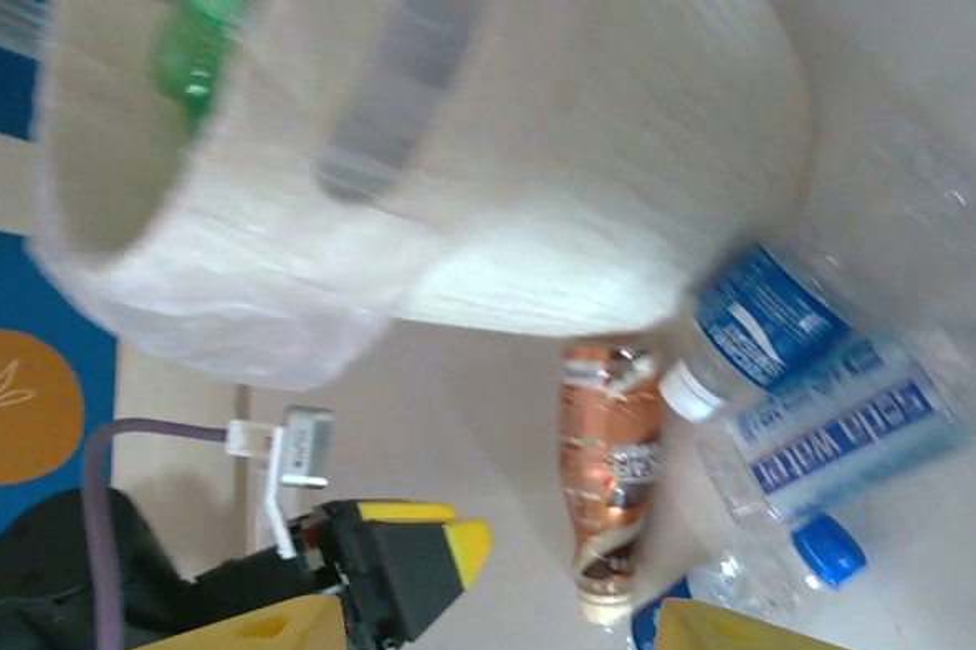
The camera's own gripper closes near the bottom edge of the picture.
How far apart sideways are the gripper tips and the orange-brown bottle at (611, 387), and in what direction (centimetres)? Answer: Right by 6.1 cm.
How much more must the gripper move forward for its fingers to be level with the orange-brown bottle (centimetres)? Answer: 25.1 cm.
Lateral shift needed to align the end effector with the blue cap at (831, 553) (centimetres)? Answer: Right by 15.0 cm.
How far is the blue cap at (831, 553) beyond where the jaws currently end, along the gripper axis (centimetres)? Answer: 16.1 cm.
